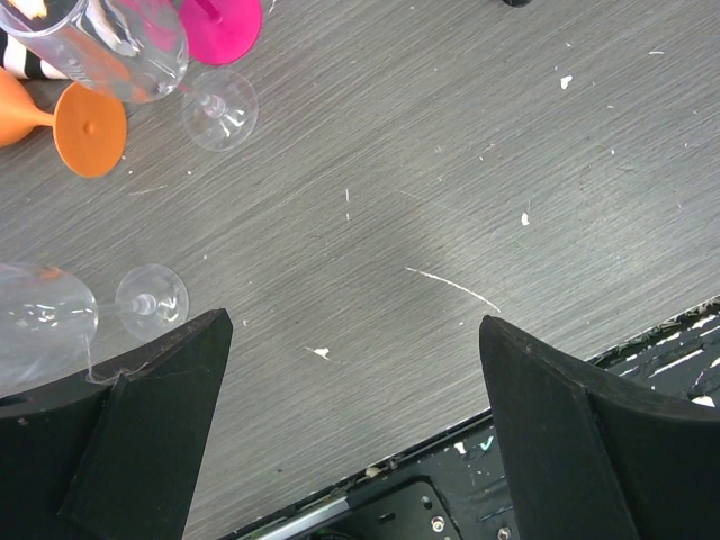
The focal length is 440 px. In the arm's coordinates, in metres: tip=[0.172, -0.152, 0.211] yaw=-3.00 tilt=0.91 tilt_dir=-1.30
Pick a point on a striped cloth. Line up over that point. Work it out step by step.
Striped cloth: pixel (26, 64)
Spot straight below the gripper: (395, 298)
Gap right in the picture ≈ -0.324 m
Gap up in the picture ≈ 0.199 m
Picture right, in the arm's axes = (cos(yaw), sin(yaw)) = (cos(-3.00), sin(-3.00)) = (-0.990, -0.141)
Picture up, in the arm's axes = (-sin(yaw), cos(yaw)) = (0.141, -0.990)
Move = gap right * picture right + gap up * picture up = -0.324 * (-0.990, -0.141) + 0.199 * (0.141, -0.990) = (0.349, -0.151) m
New position = tip + move = (0.172, -0.152) + (0.349, -0.151) = (0.521, -0.303) m
Length of the move = sqrt(0.349^2 + (-0.151)^2) = 0.380 m
Lined up before moving (within 0.02 m)? 0.380 >= 0.02, so no
